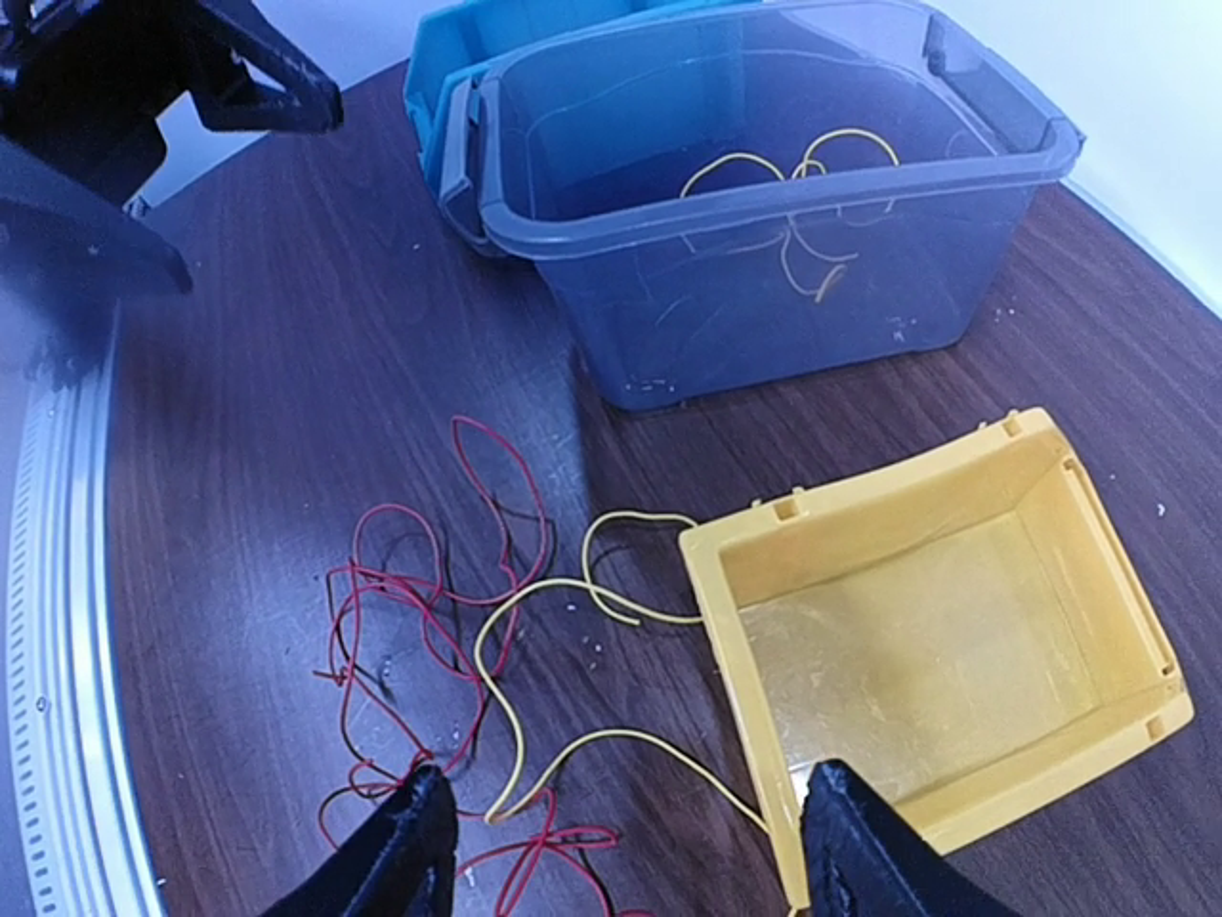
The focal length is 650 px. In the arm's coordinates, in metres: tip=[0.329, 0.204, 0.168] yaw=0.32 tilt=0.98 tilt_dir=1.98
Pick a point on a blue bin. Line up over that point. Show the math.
Blue bin: pixel (757, 277)
Going straight down, the gripper lands at: (688, 811)
Offset right in the image ≈ 0.043 m
Offset up in the image ≈ 0.180 m
Image right, in the arm's axes = (cos(yaw), sin(yaw)) = (cos(0.32), sin(0.32)) = (0.949, 0.315)
Image up, in the arm's axes = (-sin(yaw), cos(yaw)) = (-0.315, 0.949)
Move = offset right × image right + offset up × image up = 0.043 × (0.949, 0.315) + 0.180 × (-0.315, 0.949) = (-0.016, 0.184) m
New position = tip + move = (0.329, 0.204) + (-0.016, 0.184) = (0.313, 0.388) m
Length of the move = √((-0.016)² + 0.184²) = 0.185 m
Lined up before moving (within 0.02 m)? 0.185 ≥ 0.02, so no
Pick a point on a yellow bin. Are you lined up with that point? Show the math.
Yellow bin: pixel (936, 619)
Going straight down, the gripper lands at: (688, 811)
Offset right in the image ≈ 0.108 m
Offset up in the image ≈ 0.066 m
Image right, in the arm's axes = (cos(yaw), sin(yaw)) = (cos(0.32), sin(0.32)) = (0.949, 0.315)
Image up, in the arm's axes = (-sin(yaw), cos(yaw)) = (-0.315, 0.949)
Move = offset right × image right + offset up × image up = 0.108 × (0.949, 0.315) + 0.066 × (-0.315, 0.949) = (0.082, 0.097) m
New position = tip + move = (0.329, 0.204) + (0.082, 0.097) = (0.411, 0.301) m
Length of the move = √(0.082² + 0.097²) = 0.127 m
Lined up (within 0.02 m)? 0.127 ≥ 0.02, so no
